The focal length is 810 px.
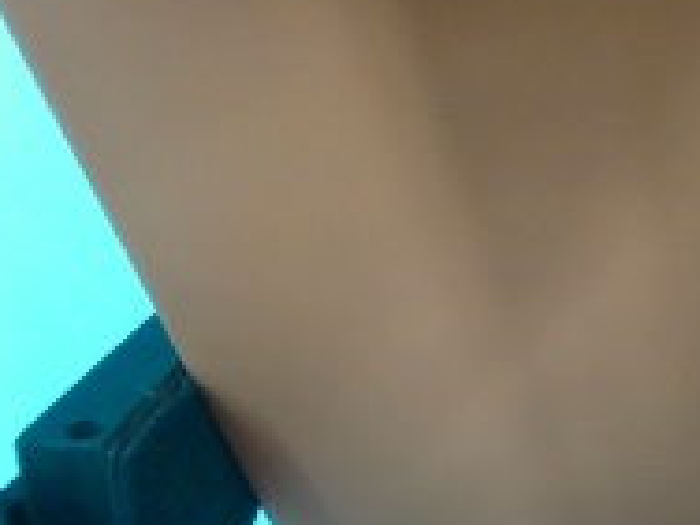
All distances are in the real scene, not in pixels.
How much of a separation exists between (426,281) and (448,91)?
0.050ft

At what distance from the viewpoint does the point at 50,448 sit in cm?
6.7

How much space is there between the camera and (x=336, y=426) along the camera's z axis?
0.069 m

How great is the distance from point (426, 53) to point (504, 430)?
0.035m

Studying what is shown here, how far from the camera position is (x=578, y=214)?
0.047 m

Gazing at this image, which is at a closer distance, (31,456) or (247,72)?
(247,72)

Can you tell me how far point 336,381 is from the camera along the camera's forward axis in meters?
0.065

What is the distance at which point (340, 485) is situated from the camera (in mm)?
76

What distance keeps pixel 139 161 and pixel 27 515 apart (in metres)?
0.035

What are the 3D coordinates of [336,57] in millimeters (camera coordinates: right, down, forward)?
(-1, -11, 43)

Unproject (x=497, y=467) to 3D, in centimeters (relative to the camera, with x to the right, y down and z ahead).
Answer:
(1.3, 1.8, 6.9)

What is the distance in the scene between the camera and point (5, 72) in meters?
0.211

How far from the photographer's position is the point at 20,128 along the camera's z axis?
205mm

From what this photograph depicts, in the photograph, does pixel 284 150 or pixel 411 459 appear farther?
pixel 411 459

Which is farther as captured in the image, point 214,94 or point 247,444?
point 247,444

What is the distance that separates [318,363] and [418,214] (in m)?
0.018

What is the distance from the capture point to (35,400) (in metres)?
0.182

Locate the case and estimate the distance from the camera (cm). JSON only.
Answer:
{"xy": [646, 288], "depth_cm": 5.0}
